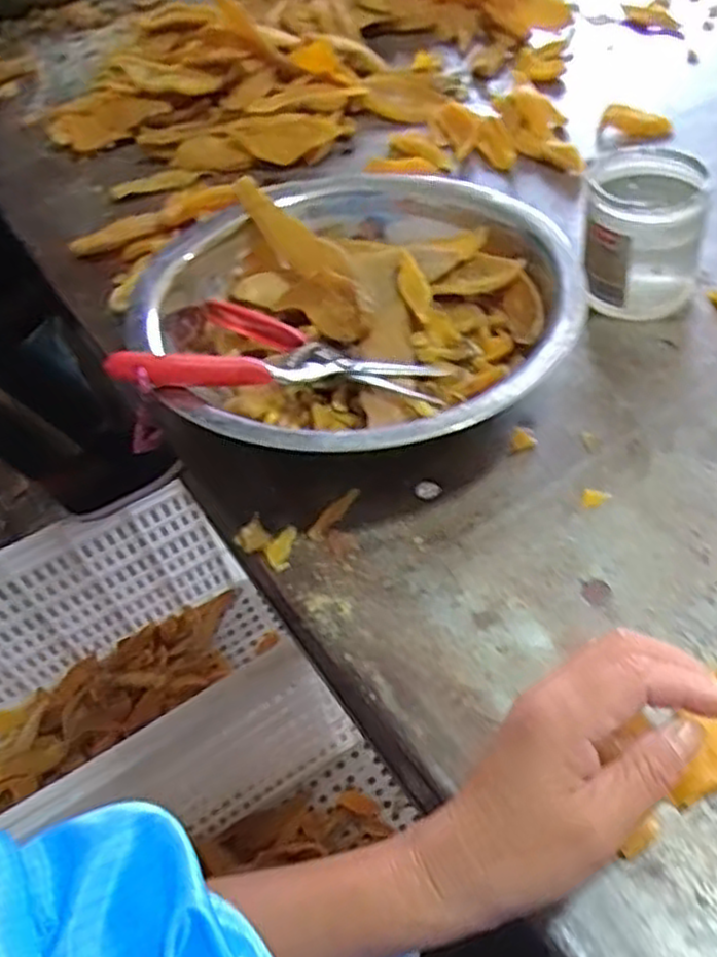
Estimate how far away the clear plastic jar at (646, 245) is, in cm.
56.2
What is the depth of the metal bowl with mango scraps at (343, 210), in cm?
51.5
